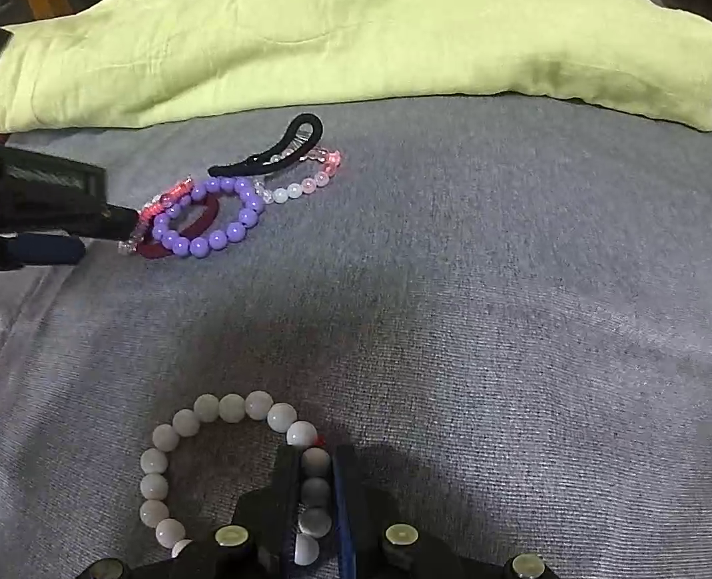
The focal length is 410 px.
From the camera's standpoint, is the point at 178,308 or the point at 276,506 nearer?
the point at 276,506

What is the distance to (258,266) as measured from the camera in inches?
6.99

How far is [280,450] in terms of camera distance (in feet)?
0.352

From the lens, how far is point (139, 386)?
0.144 m

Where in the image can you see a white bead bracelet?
[197,434]

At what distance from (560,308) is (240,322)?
12.8 cm

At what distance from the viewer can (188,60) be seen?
280 mm

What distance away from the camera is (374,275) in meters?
0.166

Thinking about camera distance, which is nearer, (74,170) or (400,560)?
(400,560)

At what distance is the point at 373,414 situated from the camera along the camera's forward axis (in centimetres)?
12.8

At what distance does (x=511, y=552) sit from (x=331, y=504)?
0.056 m

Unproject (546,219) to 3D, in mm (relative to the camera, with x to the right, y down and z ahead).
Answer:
(91, -36, 180)

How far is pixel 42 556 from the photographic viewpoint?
3.85 inches

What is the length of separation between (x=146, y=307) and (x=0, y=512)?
122 mm

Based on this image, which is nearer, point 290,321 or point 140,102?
point 290,321

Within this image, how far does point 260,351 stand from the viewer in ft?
0.488

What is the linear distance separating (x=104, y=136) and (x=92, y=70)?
0.076m

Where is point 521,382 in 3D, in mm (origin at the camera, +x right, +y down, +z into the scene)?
(57, 30, 130)
